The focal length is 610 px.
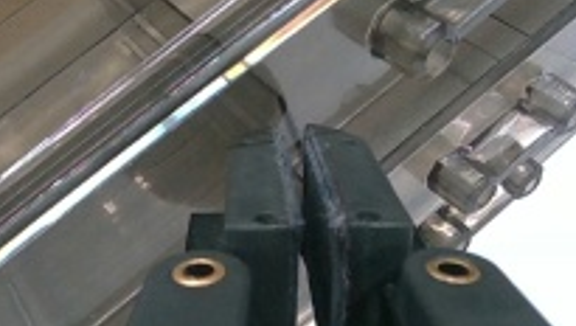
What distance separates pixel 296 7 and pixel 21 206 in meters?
0.047

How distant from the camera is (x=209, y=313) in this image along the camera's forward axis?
67 mm

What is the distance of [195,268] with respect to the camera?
0.251ft

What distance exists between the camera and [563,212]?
6.71 inches

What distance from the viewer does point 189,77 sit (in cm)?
8.2

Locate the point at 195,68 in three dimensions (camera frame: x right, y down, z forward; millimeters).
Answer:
(-12, -12, 82)

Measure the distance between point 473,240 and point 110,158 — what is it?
0.120 metres

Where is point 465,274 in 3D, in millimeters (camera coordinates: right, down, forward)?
(22, 14, 78)

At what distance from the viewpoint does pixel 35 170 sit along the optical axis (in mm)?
82

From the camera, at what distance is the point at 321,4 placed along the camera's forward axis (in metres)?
0.091

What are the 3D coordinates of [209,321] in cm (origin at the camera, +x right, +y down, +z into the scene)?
(-0.9, 1.8, 6.6)

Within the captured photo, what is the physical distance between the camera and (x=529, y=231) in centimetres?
17.0

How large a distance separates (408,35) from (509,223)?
92 millimetres

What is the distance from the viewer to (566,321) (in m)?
0.154

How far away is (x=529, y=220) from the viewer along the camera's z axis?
0.171 meters
